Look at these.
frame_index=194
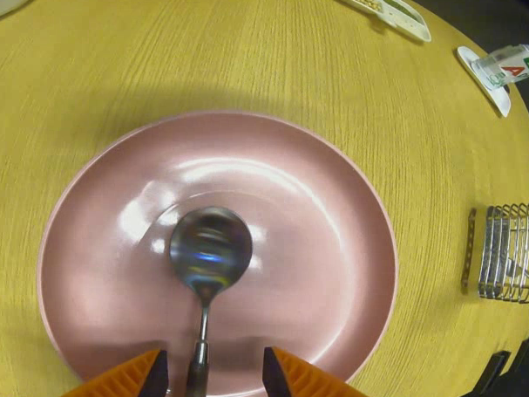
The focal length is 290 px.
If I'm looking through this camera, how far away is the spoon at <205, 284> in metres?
approx. 0.138 m

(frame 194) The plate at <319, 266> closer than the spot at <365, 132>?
yes

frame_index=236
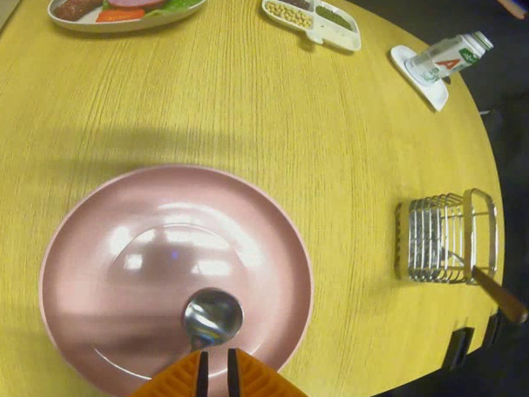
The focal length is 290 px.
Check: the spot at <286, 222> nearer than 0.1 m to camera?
no

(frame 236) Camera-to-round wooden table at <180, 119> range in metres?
approx. 0.247 m

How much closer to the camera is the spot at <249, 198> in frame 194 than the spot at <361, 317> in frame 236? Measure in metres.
0.101 m

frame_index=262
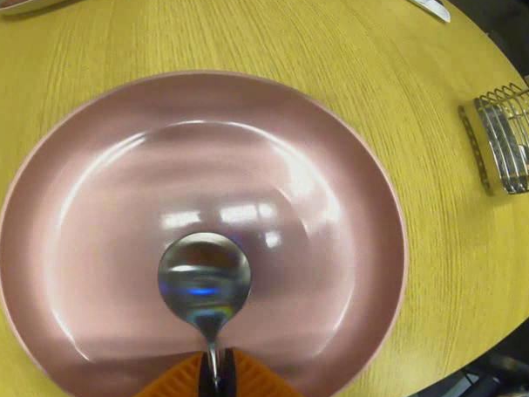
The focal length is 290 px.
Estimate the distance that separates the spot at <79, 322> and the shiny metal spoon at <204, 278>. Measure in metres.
approx. 0.073 m

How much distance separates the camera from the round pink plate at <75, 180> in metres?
approx. 0.122 m

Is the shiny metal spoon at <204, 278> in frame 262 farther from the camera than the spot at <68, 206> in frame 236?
no

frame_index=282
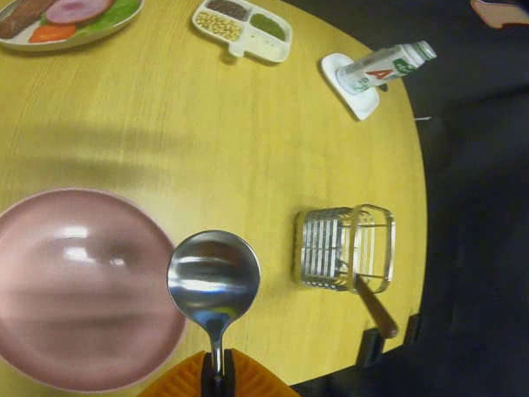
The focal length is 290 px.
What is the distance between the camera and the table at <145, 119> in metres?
approx. 0.282 m

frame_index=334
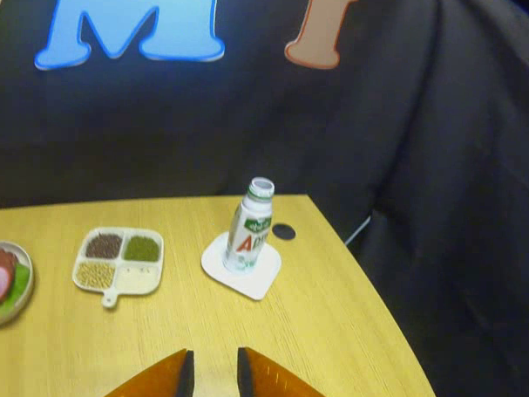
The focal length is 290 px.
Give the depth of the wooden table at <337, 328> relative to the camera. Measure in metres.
approx. 0.445 m

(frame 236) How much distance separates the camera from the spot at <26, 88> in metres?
approx. 0.196 m

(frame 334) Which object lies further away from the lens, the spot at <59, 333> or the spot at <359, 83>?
the spot at <359, 83>

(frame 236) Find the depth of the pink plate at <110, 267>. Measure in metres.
approx. 0.180 m

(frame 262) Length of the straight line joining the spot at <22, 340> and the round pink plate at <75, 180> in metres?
approx. 0.097 m

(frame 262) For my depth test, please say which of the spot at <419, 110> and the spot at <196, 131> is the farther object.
the spot at <419, 110>

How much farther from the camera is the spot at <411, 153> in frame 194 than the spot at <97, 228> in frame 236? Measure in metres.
0.051 m

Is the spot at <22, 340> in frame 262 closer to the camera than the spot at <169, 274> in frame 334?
yes

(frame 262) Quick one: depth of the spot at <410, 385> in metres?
approx. 0.159 m

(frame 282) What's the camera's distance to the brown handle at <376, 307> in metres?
approx. 0.208 m

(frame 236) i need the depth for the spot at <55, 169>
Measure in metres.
approx. 0.192 m

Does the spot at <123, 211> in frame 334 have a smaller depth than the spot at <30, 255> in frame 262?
no

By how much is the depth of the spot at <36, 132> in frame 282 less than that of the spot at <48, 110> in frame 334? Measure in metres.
0.187 m

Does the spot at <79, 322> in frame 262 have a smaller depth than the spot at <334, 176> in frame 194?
yes

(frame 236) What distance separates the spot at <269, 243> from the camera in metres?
approx. 0.228 m

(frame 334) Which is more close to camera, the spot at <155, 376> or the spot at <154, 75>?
the spot at <155, 376>

